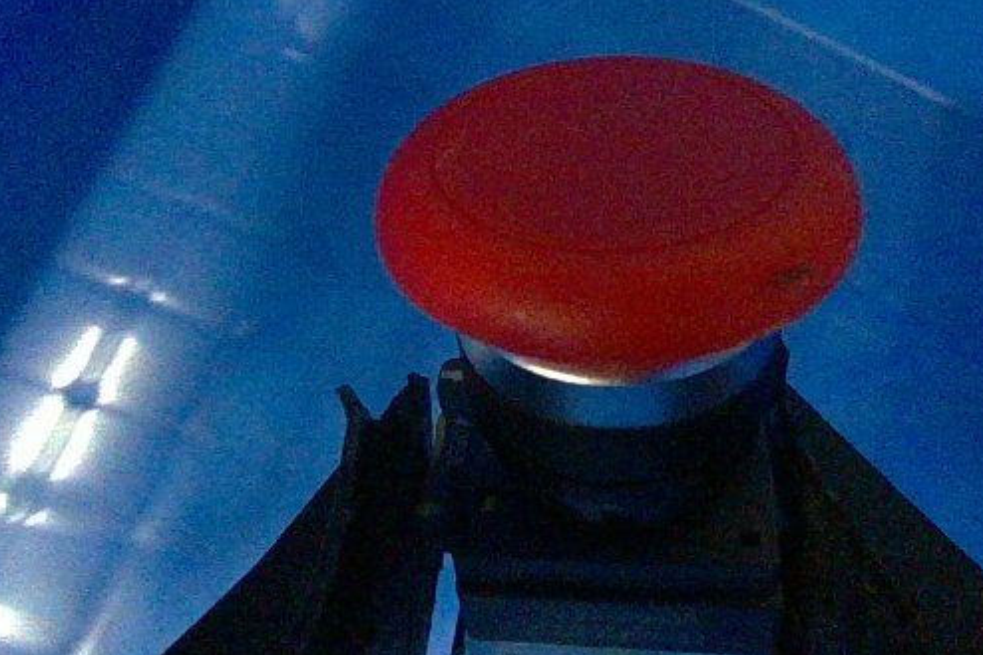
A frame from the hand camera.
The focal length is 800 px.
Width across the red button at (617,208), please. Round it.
It measures about 4 cm.
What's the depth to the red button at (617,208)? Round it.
The depth is 6 cm.
